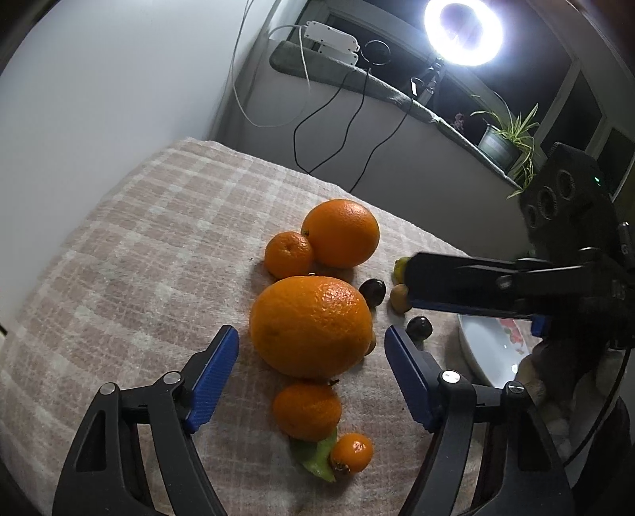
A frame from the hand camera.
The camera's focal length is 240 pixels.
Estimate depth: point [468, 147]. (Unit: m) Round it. 0.52 meters.
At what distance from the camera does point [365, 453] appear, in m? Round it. 0.11 meters.
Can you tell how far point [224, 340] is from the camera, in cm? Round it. 10 centimeters.
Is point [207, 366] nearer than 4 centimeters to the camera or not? Nope.
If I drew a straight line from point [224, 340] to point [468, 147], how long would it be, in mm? 727 millimeters.
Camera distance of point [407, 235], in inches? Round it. 14 inches.
